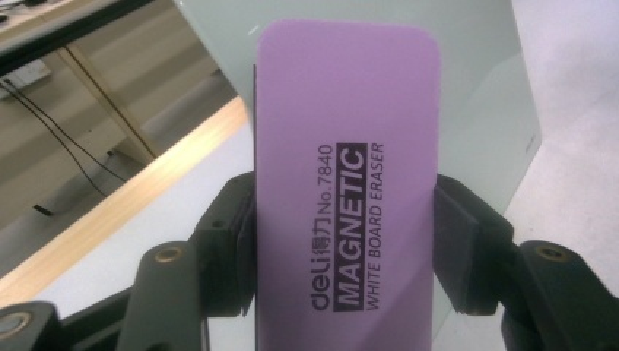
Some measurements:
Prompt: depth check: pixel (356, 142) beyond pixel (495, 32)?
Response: no

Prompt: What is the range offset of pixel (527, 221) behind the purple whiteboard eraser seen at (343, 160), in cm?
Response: Around 15.5 centimetres, I think.

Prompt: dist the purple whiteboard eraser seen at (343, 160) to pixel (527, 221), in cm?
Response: About 22.0 centimetres, straight-line.

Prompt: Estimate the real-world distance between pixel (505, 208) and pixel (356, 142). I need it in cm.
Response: About 21.8 centimetres, straight-line.

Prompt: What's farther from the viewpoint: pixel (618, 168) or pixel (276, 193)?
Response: Pixel (618, 168), by depth.

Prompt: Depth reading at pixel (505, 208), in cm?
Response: Depth: 24.2 centimetres.

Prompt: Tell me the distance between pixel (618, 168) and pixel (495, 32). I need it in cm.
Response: The distance is about 14.8 centimetres.

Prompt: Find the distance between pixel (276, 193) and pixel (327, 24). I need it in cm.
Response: Straight line: 4.3 centimetres.

